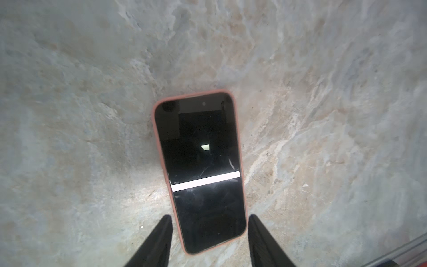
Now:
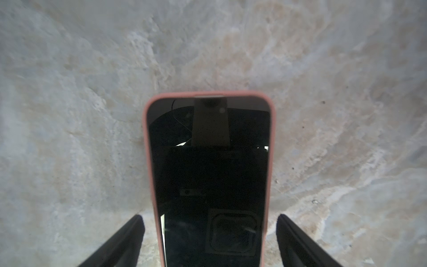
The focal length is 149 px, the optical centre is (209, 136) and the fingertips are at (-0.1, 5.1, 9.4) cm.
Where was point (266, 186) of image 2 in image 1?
[238, 150]
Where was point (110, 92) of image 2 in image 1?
[119, 104]
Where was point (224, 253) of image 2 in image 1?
[220, 204]
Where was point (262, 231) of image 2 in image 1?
[241, 183]
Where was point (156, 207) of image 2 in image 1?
[169, 185]
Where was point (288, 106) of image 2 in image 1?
[241, 96]
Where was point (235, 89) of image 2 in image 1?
[208, 89]
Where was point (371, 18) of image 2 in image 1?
[274, 41]
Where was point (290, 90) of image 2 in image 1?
[241, 86]
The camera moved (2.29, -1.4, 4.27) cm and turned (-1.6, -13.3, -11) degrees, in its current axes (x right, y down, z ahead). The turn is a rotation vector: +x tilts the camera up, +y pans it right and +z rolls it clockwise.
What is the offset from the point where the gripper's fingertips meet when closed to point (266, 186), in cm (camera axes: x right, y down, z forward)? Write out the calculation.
Same point in image 1: (238, 150)
Lens distortion: small
Corrected for the turn = (238, 150) rotated by (1.6, 13.3, 11) degrees = (273, 156)
Parallax in y = 156 - 186 = -30 px
Pixels from centre = 156 - 136 = 20 px
Depth = (focal length × move down - pixels from centre × move ahead) / parallax = (149 × (-1.4) - 20 × 4.27) / (-30) = (-208.6 - 85.4) / (-30) = -294 / (-30) = 9.8 cm
Right of the camera ≈ 3.7 cm
Down from the camera ≈ 3.0 cm
From the fingertips = (right, down, depth) - fingertips = (3.7, 3.0, 9.8) - (-0.1, 5.1, 9.4) = (3.8, -2.1, 0.4) cm
Would closing now pinch that exact spot? maybe
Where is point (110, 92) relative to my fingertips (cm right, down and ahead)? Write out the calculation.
Same point in image 1: (119, 104)
Lens distortion: small
Corrected for the turn = (119, 104) rotated by (1.6, 13.3, 11) degrees = (168, 91)
Parallax in x = 168 - 110 = 58 px
Pixels from centre = 168 - 209 = -41 px
Depth = (focal length × move right - pixels from centre × move ahead) / parallax = (149 × 2.29 - (-41) × 4.27) / 58 = (341.21 - (-175.07)) / 58 = 516.28 / 58 = 8.9 cm
Right of the camera = (x - centre x) × depth / focal length = (110 - 209) × 8.9 / 149 = -5.9 cm
Down from the camera = (y - centre y) × depth / focal length = (92 - 136) × 8.9 / 149 = -2.6 cm
From the fingertips = (right, down, depth) - fingertips = (-5.9, -2.6, 8.9) - (-0.1, 5.1, 9.4) = (-5.8, -7.7, -0.5) cm
Would closing now pinch that exact spot? no
